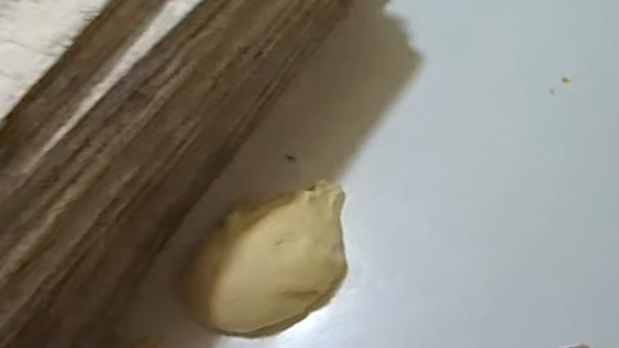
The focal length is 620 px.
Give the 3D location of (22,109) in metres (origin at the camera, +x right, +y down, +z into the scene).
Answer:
(-0.181, -0.043, 0.460)

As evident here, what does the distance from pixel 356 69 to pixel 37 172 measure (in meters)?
0.432

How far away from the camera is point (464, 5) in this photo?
983 millimetres

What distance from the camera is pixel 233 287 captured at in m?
0.628

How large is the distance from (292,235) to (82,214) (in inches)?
7.70

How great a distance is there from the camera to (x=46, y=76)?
46.8cm

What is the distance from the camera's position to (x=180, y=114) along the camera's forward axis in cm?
56.3

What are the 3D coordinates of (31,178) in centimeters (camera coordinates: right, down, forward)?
(-18.2, 0.2, 47.8)

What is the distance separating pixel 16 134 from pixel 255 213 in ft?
0.809

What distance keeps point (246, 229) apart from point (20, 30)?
0.259m

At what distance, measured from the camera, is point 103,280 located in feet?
2.074

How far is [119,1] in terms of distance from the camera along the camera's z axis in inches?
19.43

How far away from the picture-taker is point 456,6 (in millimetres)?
989

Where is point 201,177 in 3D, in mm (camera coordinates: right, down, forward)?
(-109, 3, 719)

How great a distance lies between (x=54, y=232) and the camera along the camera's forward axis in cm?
50.5

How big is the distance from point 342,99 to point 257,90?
0.485ft

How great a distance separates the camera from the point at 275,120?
0.814 metres

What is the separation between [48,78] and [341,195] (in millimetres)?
325
